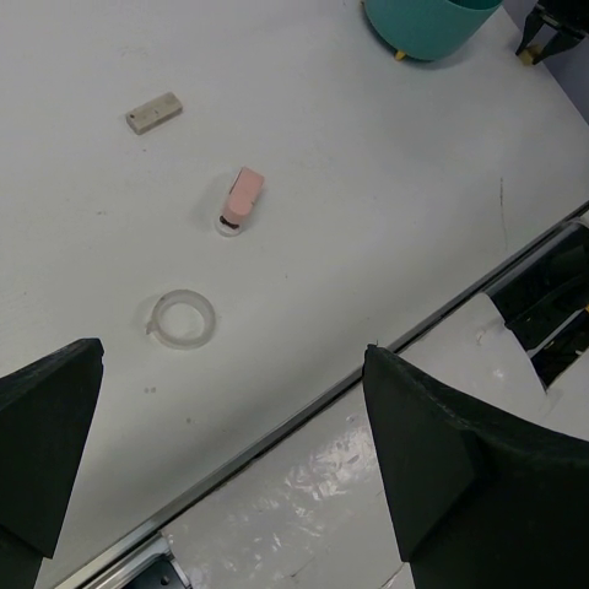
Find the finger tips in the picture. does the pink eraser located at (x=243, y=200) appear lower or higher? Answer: Higher
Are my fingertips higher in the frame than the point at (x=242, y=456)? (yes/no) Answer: Yes
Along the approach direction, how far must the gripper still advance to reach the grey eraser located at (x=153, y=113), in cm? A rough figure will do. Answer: 34 centimeters
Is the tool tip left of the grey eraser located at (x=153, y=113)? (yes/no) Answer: No
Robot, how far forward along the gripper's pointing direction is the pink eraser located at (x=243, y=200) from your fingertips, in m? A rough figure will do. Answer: 0.26 meters
